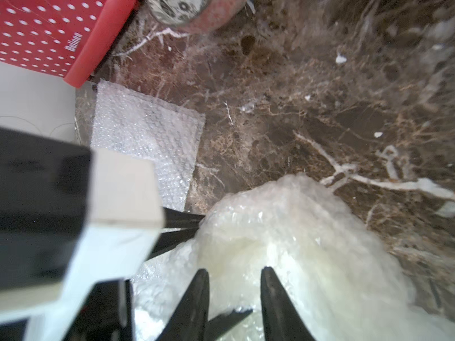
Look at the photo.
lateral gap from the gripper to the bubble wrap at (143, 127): 5.3 inches left
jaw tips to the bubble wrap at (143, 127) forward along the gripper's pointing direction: 8.3 inches
